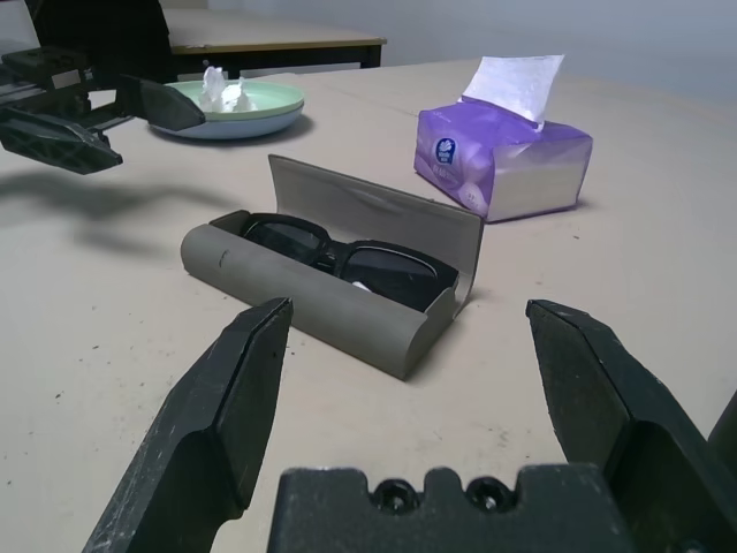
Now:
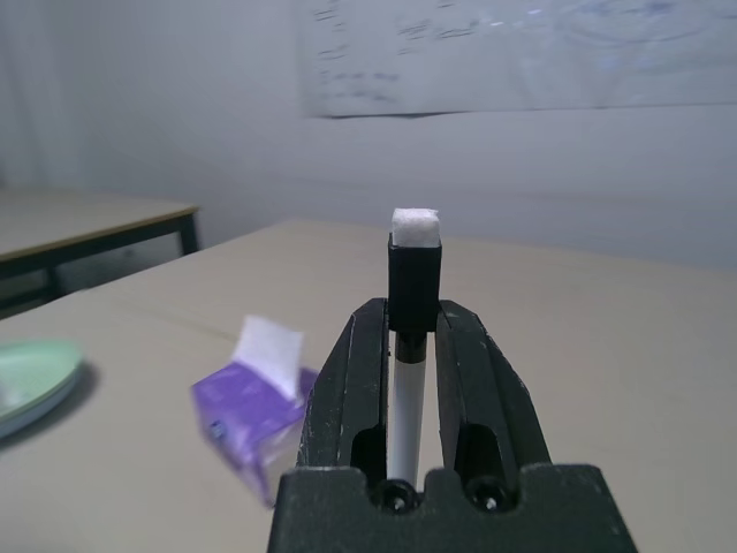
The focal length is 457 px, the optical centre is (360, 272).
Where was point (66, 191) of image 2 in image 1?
[262, 17]
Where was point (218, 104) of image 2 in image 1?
out of view
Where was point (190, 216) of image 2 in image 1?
[378, 46]
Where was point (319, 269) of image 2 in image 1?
hidden
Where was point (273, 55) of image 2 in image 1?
out of view
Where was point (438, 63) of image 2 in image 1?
out of view
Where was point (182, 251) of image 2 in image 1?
hidden
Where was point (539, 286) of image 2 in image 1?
out of view
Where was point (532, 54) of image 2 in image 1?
out of view
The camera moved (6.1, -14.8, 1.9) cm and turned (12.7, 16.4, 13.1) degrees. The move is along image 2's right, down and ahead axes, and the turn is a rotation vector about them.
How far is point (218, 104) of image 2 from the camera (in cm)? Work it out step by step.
In image 1: out of view, so can't triangulate
Depth: about 178.1 cm
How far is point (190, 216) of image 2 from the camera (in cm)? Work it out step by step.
In image 1: (378, 46)
Lens distortion: small
Without the rotation = (378, 46) rotated by (-12.7, -16.4, -13.1) degrees = (210, 171)
Disparity in y = 171 - 216 = -45 px
Pixels from centre = 171 - 272 = -101 px
Depth = (focal length * move down - pixels from centre * move ahead) / disparity = (457 * (-14.8) - (-101) * 1.9) / (-45) = (-6763.6 - (-191.9)) / (-45) = -6571.7 / (-45) = 146.0 cm
